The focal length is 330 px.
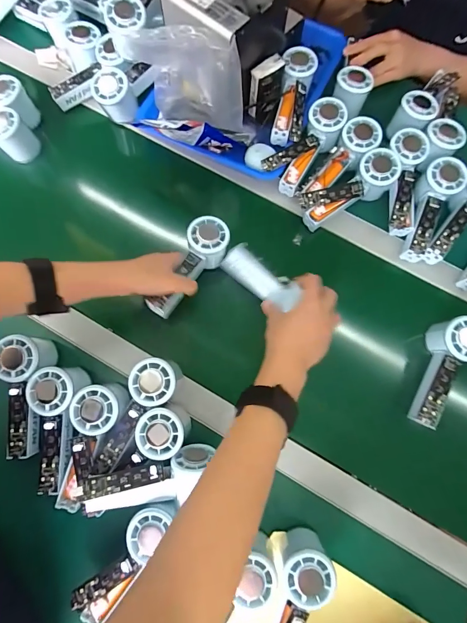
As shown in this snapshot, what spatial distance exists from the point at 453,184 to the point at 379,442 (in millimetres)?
751

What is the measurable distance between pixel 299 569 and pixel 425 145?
0.581 m

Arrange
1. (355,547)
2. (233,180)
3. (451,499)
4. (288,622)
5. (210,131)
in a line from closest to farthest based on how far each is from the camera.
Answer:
(288,622), (355,547), (210,131), (233,180), (451,499)

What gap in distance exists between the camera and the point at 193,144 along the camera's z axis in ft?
1.587

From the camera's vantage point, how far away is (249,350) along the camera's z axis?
0.566 meters

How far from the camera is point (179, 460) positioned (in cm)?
39.3

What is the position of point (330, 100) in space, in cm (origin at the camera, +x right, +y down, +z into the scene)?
(14.7, -32.1, 50.2)

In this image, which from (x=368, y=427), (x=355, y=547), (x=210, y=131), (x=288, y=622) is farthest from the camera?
(x=368, y=427)

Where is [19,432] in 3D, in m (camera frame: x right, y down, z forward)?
(-0.267, 0.151, 0.412)

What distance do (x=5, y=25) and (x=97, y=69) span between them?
25.4 cm

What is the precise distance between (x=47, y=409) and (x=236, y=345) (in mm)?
294

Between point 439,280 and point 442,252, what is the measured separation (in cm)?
4.5

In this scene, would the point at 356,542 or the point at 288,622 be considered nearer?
the point at 288,622

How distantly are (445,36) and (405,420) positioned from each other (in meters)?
0.908

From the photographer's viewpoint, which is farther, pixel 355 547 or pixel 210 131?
pixel 210 131

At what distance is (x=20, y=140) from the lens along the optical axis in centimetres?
50.8

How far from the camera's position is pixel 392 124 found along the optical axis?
0.536m

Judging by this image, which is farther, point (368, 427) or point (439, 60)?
point (368, 427)

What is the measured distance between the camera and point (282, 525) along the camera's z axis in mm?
414

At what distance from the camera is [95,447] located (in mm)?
405

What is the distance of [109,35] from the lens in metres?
0.506

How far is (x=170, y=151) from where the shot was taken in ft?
1.806

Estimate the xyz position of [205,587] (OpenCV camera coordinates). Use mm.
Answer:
(-17, 174, 209)
